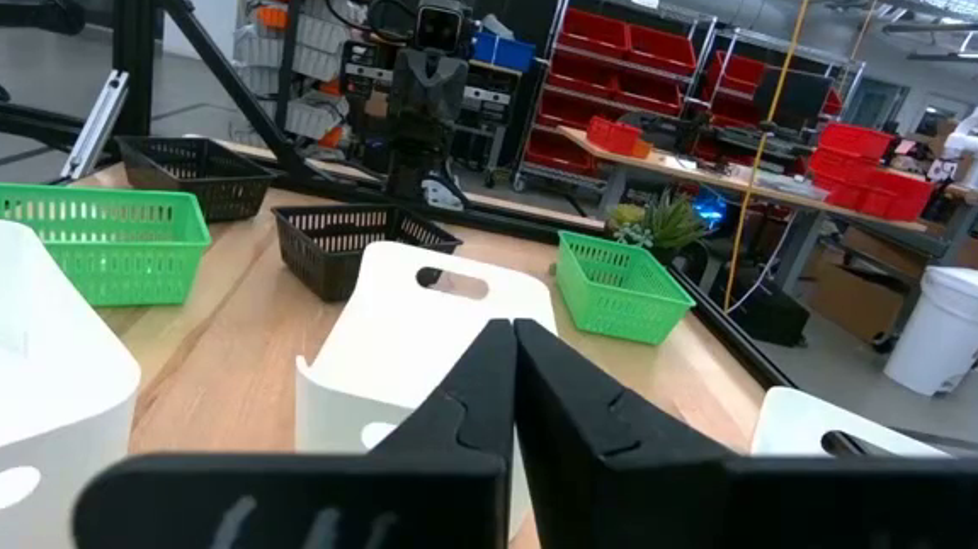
Is moving up or moving down in the wrist cam view what aims the gripper at the white basket located at <24, 371>?
Answer: Down.
how far left-right is the white basket located at <24, 371> relative to the hand
[inches]
Answer: 10.2 inches left.
How far must I push the gripper forward so the fingertips line up with the white basket located at <24, 371>? [inches]
Answer: 6.9 inches.
